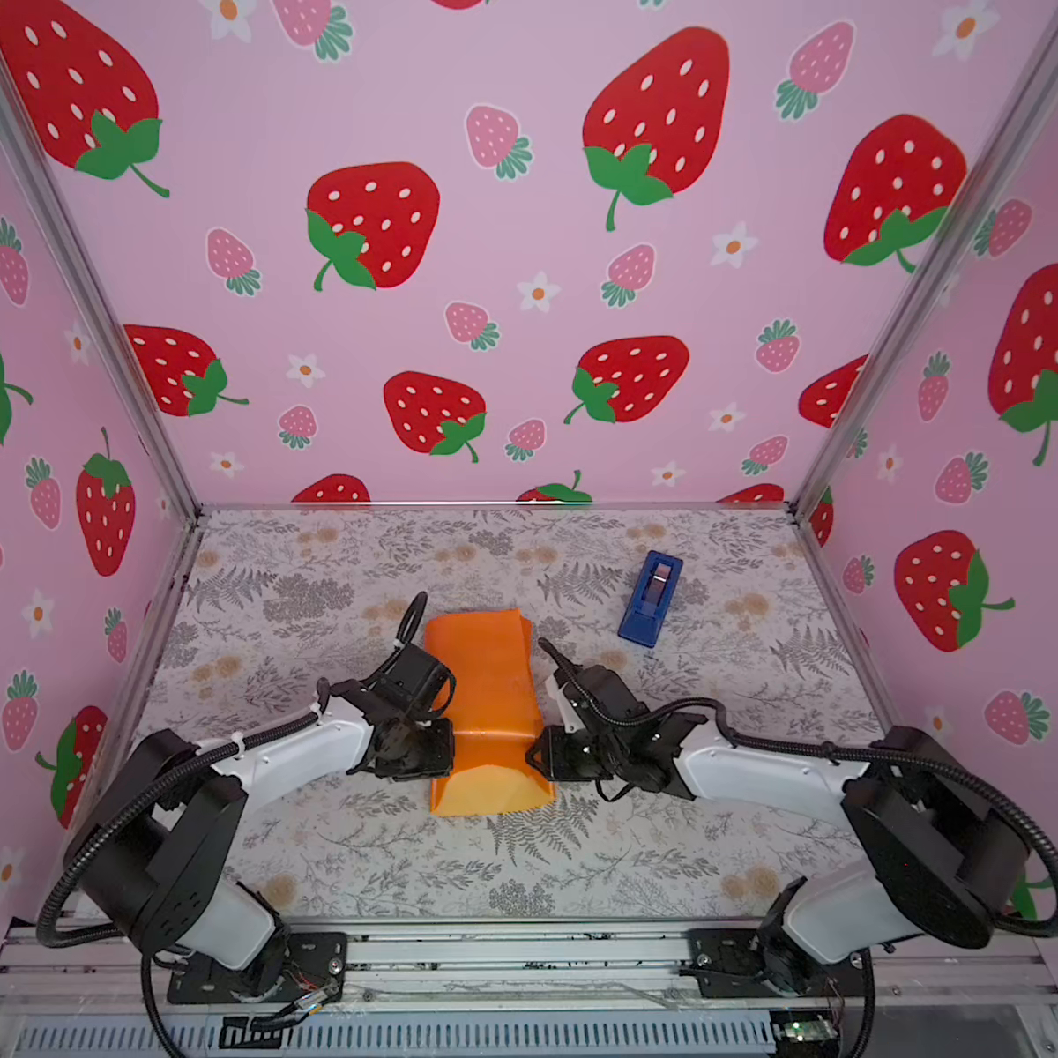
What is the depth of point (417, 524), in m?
1.22
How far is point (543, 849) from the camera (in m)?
0.84
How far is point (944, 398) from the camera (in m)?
0.92
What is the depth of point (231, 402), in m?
1.09
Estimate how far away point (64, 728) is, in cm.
89.4
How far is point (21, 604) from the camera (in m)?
0.82
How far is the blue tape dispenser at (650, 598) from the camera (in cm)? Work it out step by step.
Endpoints: (634, 643), (667, 554)
Physical span: about 15.9 cm
Span in pixels = sqrt((667 - 634)^2 + (643 - 554)^2) = 95 px
Focal length: about 640 px
Distance = focal length * physical span / span in pixels = 640 * 15.9 / 95 = 107.1 cm
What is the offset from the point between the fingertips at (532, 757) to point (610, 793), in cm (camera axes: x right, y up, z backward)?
10.8, -4.8, 0.2
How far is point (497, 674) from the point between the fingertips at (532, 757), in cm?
12.2
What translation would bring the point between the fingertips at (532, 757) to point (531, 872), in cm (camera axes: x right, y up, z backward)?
-0.7, -13.1, 5.9
